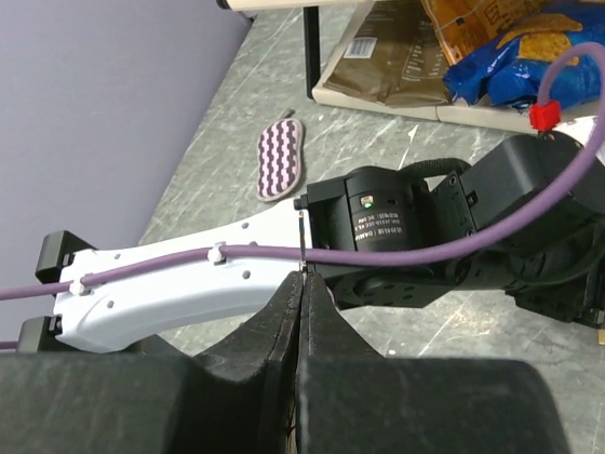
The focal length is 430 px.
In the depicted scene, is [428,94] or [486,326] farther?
[428,94]

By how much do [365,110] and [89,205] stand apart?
1.789ft

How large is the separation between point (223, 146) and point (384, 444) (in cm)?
83.2

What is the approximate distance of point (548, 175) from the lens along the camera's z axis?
0.651ft

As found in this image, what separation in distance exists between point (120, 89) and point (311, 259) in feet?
2.404

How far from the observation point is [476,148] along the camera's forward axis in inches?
20.34

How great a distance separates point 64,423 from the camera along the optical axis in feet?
0.106

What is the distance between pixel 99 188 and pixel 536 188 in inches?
31.59

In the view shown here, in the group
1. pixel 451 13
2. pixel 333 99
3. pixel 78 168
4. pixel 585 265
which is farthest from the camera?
pixel 78 168

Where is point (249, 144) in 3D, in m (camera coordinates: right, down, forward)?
(-0.097, -0.152, 0.785)

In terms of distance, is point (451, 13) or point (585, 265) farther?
point (451, 13)

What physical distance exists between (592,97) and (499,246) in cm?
28.1

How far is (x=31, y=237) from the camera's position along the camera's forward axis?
2.484 feet

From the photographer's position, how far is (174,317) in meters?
0.279

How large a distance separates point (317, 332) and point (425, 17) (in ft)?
1.969

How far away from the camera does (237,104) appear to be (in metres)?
0.859

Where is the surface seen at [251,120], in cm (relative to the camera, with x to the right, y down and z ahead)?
(-9.7, -20.2, 81.1)

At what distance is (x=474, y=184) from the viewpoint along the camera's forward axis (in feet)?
0.769

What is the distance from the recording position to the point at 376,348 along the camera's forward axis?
49.0cm

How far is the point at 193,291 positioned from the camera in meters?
0.260

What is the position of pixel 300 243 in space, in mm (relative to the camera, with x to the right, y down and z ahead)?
(-1, 10, 246)

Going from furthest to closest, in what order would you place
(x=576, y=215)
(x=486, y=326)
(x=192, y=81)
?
1. (x=192, y=81)
2. (x=486, y=326)
3. (x=576, y=215)
